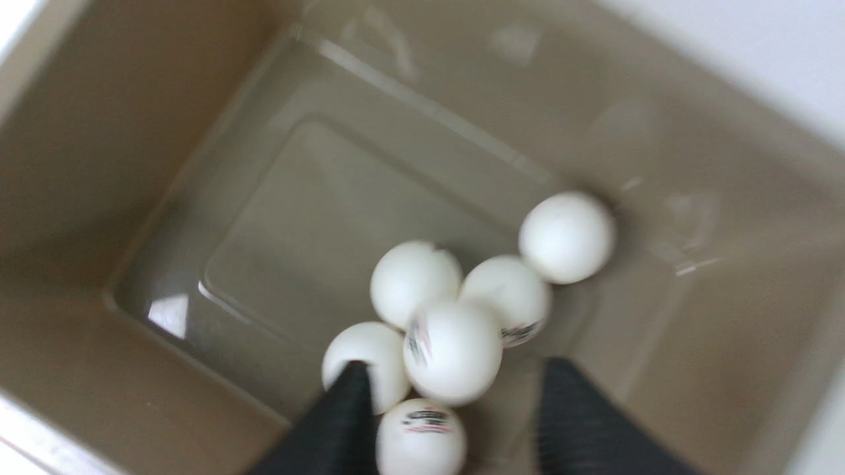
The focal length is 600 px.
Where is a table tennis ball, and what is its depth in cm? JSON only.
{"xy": [368, 344], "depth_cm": 26.2}
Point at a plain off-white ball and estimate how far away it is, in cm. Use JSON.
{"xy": [503, 282], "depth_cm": 27.1}
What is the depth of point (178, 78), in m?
0.27
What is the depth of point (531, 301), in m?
0.27
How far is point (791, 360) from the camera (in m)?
0.21
